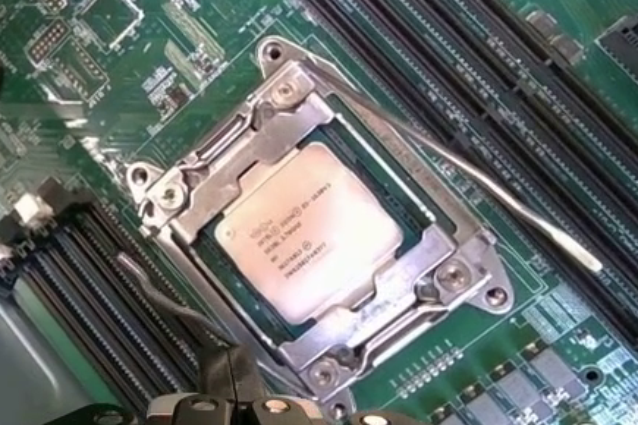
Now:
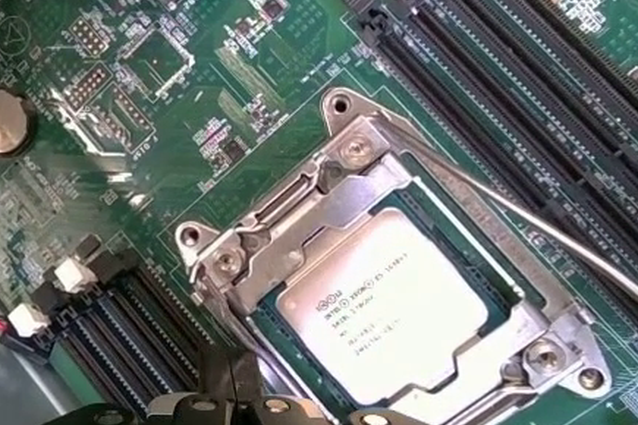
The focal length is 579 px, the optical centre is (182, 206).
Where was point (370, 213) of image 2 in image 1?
[297, 147]
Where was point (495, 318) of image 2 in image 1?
[408, 241]
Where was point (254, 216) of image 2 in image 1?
[195, 153]
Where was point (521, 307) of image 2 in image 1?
[432, 230]
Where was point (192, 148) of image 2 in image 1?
[142, 95]
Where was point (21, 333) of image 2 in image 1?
out of view
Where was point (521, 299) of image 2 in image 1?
[432, 223]
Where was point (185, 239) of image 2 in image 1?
[135, 179]
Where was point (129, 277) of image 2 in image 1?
[85, 214]
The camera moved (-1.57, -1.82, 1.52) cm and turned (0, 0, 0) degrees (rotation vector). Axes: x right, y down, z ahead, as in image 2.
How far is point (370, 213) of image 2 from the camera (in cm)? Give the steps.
Match in image 1: (297, 147)
Lens distortion: small
With the camera's turn undone = (297, 147) rotated by (0, 0, 0) degrees = (297, 147)
Shift in x = 297 - 370 = -73 px
Pixels from centre = 297 - 182 = 115 px
Depth = (focal length * move right - pixels from centre * move ahead) / shift = (579 * (-1.57) - 115 * 1.52) / (-73) = (-909.03 - 174.8) / (-73) = -1083.83 / (-73) = 14.8 cm
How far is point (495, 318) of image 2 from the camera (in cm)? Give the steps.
Match in image 1: (408, 241)
Lens distortion: small
With the camera's turn undone = (408, 241) rotated by (0, 0, 0) degrees = (408, 241)
Shift in x = 408 - 495 = -87 px
Pixels from centre = 408 - 182 = 226 px
Depth = (focal length * move right - pixels from centre * move ahead) / shift = (579 * (-1.57) - 226 * 1.52) / (-87) = (-909.03 - 343.52) / (-87) = -1252.55 / (-87) = 14.4 cm
